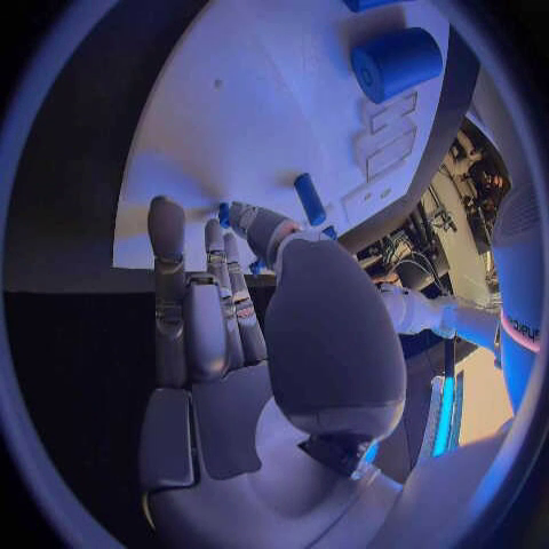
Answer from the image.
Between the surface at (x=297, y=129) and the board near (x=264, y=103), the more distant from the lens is the surface at (x=297, y=129).
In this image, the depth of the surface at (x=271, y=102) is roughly 2.9 in.
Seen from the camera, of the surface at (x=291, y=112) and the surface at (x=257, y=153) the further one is the surface at (x=257, y=153).
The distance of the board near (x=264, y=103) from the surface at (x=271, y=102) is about 0.2 in.
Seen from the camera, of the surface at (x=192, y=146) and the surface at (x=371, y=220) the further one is the surface at (x=371, y=220).
